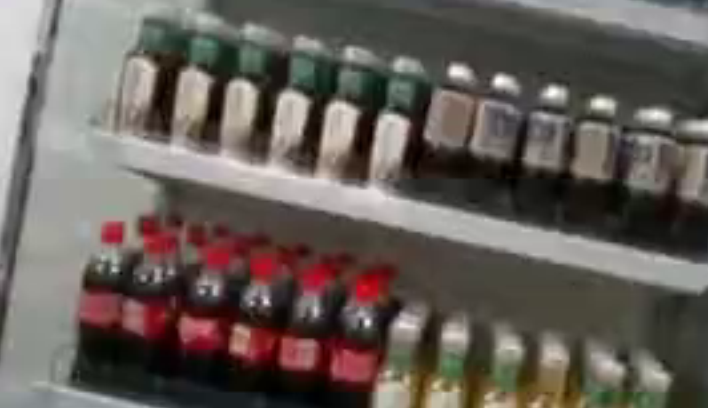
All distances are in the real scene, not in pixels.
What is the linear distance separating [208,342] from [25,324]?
0.246 meters

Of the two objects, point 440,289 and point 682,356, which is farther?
point 440,289

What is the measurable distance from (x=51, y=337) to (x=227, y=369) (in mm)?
283

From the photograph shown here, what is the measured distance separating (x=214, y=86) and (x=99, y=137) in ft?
0.549

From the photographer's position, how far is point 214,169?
4.203 ft

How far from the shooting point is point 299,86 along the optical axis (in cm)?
129.1

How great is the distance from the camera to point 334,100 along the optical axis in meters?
1.278

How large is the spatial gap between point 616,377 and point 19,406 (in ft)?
2.705

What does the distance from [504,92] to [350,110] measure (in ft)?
0.709

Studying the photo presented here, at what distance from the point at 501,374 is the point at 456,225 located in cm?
21.6

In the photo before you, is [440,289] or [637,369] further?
[440,289]

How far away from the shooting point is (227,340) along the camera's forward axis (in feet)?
4.167

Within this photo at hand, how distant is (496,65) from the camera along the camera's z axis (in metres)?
1.547

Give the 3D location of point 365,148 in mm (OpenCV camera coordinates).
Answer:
(22, -77, 1280)

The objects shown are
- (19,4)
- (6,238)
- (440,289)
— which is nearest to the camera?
(6,238)

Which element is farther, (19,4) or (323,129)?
(19,4)

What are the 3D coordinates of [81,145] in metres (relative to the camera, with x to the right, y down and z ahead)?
(-0.357, -0.074, 1.263)

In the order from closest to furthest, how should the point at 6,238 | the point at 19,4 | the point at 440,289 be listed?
the point at 6,238, the point at 440,289, the point at 19,4

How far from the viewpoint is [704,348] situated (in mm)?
1140

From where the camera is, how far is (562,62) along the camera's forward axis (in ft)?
4.959

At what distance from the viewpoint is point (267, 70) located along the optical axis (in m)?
1.310

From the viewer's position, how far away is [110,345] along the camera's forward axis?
131.4cm

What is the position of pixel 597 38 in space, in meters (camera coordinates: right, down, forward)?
(0.379, -0.255, 1.358)
